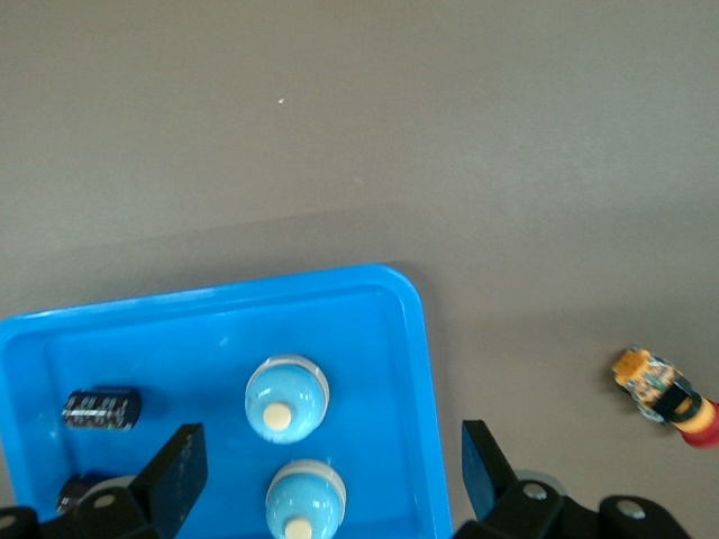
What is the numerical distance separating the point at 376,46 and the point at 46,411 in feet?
1.264

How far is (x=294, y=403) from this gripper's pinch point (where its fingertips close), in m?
0.154

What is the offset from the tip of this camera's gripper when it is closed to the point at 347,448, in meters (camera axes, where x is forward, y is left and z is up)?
(0.186, 0.001, -0.084)

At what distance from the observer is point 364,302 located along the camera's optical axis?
33.5cm

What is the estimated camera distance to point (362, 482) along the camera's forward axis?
0.353m

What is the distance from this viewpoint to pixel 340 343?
34.0 cm

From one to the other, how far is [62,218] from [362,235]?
237 millimetres

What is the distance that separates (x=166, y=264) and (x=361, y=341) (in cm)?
16.4

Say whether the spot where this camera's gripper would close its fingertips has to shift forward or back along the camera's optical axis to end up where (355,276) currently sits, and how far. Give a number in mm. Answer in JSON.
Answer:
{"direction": "forward", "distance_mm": 140}

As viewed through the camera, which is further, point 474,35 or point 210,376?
point 210,376

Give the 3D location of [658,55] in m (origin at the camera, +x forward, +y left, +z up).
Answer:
(0.311, -0.214, 0.156)

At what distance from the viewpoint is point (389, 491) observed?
1.157 ft

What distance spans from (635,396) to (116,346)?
1.308ft

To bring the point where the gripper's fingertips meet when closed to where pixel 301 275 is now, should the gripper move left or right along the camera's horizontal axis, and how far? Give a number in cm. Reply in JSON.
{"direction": "left", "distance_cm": 3.2}

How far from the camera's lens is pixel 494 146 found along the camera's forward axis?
322 mm

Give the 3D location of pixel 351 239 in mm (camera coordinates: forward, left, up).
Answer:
(333, 8, 24)

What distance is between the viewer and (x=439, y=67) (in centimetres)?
31.7

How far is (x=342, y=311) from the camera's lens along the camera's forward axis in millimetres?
337

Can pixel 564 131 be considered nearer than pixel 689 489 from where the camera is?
Yes

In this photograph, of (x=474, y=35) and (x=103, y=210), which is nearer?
(x=474, y=35)

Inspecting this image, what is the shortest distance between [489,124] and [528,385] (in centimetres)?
20.4

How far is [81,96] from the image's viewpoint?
0.329 m

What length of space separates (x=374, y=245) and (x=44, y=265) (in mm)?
265

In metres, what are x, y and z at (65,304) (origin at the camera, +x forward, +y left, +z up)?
(0.348, 0.239, -0.027)

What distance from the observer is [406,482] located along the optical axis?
1.151 feet
